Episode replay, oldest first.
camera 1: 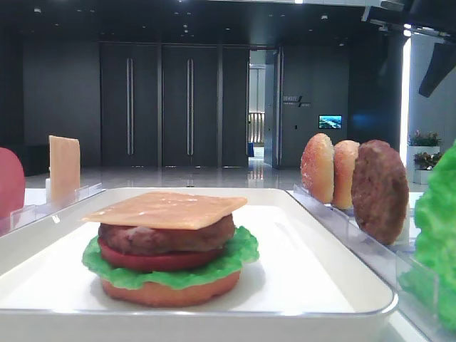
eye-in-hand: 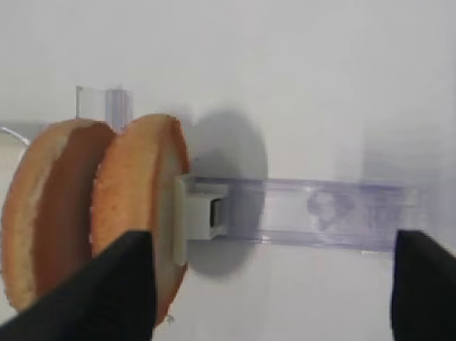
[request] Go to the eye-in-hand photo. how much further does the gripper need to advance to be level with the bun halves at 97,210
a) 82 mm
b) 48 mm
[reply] a) 82 mm
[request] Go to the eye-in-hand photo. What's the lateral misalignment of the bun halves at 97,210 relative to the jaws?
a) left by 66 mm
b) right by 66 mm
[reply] a) left by 66 mm
